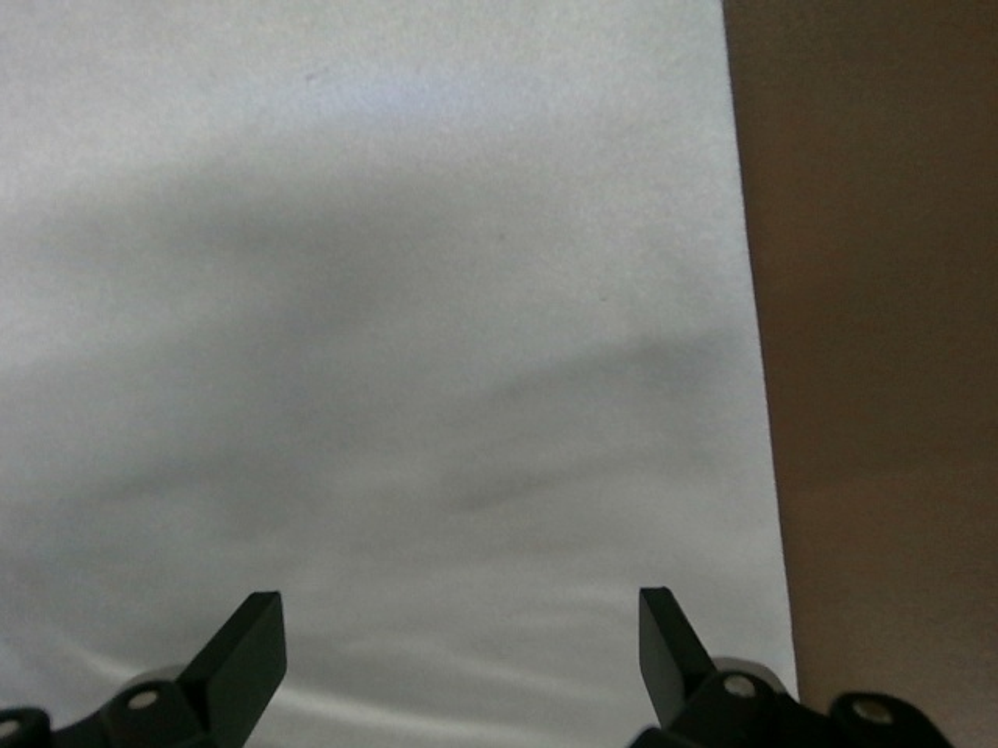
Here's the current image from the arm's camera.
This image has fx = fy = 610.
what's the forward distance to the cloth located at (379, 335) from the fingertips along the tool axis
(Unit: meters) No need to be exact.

0.02m

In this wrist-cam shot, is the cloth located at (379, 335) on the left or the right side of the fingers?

left

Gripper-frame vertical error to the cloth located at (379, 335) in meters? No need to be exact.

0.07m up

